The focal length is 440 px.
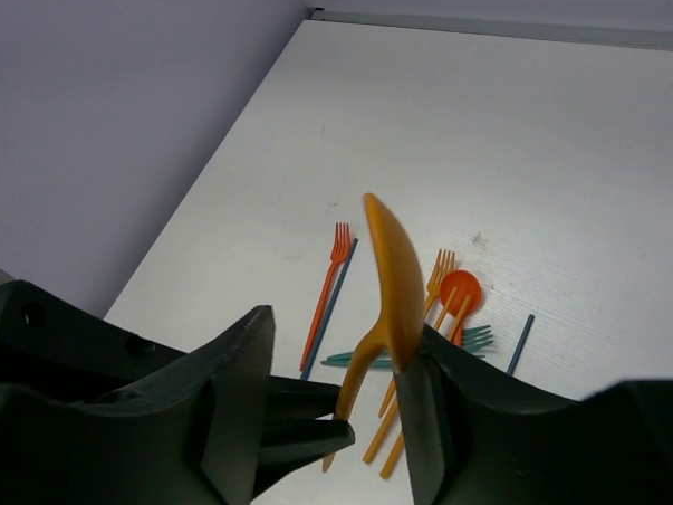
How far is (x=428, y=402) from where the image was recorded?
10.0 cm

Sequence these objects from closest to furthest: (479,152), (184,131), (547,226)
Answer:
(547,226) < (479,152) < (184,131)

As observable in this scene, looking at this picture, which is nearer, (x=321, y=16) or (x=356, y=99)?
(x=356, y=99)

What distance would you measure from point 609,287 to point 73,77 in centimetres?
67.8

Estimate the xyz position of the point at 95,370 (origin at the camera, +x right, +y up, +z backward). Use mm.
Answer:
(-74, -36, -133)

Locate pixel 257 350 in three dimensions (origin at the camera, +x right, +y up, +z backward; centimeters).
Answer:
(-2.4, -3.0, -13.3)

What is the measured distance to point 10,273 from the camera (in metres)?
0.616

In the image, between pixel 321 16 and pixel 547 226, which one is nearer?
pixel 547 226

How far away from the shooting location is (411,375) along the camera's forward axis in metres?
0.119

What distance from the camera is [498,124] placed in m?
0.497

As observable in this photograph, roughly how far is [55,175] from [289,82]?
0.378m

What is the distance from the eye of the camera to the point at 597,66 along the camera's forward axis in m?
0.466

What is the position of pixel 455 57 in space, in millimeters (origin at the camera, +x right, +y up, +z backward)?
(154, 250, -565)

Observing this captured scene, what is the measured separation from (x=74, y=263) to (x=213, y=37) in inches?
16.51

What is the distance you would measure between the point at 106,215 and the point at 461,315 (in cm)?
56.0

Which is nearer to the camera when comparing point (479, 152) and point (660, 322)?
point (660, 322)

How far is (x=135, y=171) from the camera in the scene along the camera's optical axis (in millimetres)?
690

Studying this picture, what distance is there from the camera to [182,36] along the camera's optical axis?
0.662 m

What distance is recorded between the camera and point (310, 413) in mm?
174

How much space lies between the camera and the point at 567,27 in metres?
0.508

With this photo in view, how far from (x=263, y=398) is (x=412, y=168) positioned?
0.430m

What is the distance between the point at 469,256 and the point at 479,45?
288mm

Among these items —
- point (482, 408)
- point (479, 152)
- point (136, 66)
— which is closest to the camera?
point (482, 408)
